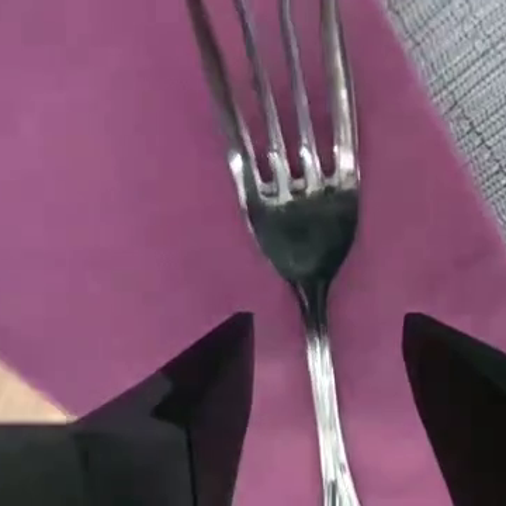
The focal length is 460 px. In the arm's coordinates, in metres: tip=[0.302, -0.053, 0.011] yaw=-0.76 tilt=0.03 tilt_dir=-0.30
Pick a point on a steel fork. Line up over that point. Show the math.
Steel fork: at (305, 238)
Spot straight below the gripper: (332, 318)
Error right in the picture ≈ -0.007 m
Error up in the picture ≈ 0.022 m
Picture right, in the arm's axes = (cos(yaw), sin(yaw)) = (cos(-0.76), sin(-0.76)) = (0.725, -0.689)
Picture up, in the arm's axes = (-sin(yaw), cos(yaw)) = (0.689, 0.725)
Move = error right * picture right + error up * picture up = -0.007 * (0.725, -0.689) + 0.022 * (0.689, 0.725) = (0.010, 0.021) m
Goal = tip + move = (0.302, -0.053) + (0.010, 0.021) = (0.312, -0.032) m
Distance to move = sqrt(0.010^2 + 0.021^2) = 0.023 m
Already lined up (within 0.02 m)? 0.023 >= 0.02, so no
